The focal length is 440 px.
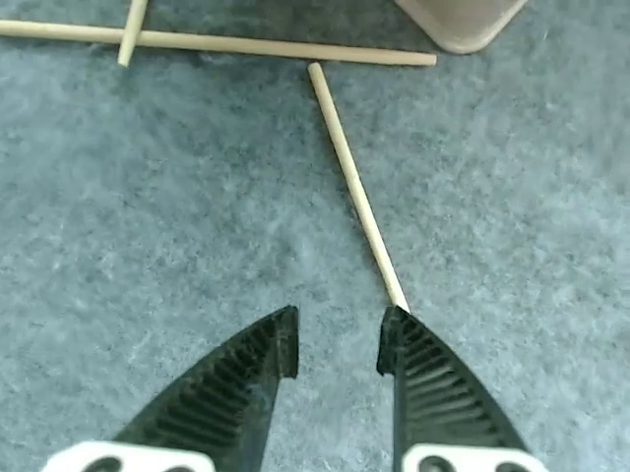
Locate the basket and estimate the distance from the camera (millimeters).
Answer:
[463,20], 181 millimeters

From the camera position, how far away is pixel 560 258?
204 mm

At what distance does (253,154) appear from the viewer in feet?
0.629

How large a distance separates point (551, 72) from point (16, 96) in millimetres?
234

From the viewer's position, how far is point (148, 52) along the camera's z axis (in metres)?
0.188

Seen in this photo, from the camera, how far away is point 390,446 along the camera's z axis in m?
0.197

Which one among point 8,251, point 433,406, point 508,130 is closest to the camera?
point 433,406

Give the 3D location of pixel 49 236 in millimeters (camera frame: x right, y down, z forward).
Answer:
(-114, 0, 184)

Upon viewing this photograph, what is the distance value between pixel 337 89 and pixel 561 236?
4.79 inches

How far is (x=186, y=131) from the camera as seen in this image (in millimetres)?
189

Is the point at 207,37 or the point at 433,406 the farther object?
the point at 207,37

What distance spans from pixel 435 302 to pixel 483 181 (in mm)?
59

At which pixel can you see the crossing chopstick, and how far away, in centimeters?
(267, 44), 19.0 centimeters

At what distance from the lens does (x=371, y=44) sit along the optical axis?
0.198 meters

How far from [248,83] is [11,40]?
3.91 inches

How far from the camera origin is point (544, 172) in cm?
20.3

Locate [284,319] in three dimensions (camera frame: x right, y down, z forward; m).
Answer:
(-0.011, 0.022, 0.119)

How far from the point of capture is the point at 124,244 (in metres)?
0.187
